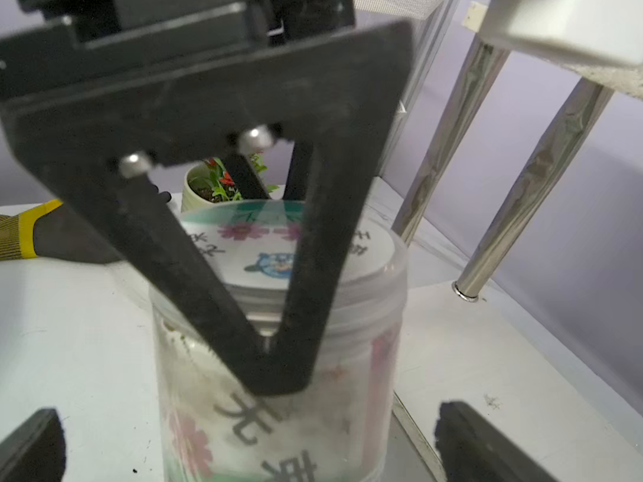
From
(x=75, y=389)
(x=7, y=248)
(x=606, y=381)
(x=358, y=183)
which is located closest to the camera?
(x=358, y=183)

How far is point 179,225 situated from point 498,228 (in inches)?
17.73

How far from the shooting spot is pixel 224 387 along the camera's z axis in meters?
0.106

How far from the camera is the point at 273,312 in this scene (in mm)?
96

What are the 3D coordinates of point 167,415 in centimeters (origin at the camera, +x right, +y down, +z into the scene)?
(-4.8, 5.0, 12.1)

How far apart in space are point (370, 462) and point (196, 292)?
0.264 feet

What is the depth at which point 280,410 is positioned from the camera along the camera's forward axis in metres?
0.108

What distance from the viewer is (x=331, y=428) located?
11.5 centimetres

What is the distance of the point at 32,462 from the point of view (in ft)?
0.255

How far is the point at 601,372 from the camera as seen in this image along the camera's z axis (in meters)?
0.633

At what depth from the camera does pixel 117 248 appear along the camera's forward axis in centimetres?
7.0

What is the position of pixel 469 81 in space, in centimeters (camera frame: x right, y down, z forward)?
(10.1, -10.6, 29.5)

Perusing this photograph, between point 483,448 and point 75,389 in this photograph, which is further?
point 75,389

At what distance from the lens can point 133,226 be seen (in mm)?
68

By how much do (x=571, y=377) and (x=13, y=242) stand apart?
70.1cm

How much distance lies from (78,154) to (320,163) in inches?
1.54

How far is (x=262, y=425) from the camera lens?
10.9cm

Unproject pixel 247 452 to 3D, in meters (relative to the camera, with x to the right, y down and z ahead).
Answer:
(-0.021, 0.054, 0.113)

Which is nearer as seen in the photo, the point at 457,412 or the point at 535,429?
the point at 457,412

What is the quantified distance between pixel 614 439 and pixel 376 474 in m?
0.400

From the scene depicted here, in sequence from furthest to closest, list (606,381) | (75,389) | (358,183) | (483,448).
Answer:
(606,381), (75,389), (483,448), (358,183)

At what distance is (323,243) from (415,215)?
28.9 cm

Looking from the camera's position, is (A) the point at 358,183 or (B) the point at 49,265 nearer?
(A) the point at 358,183
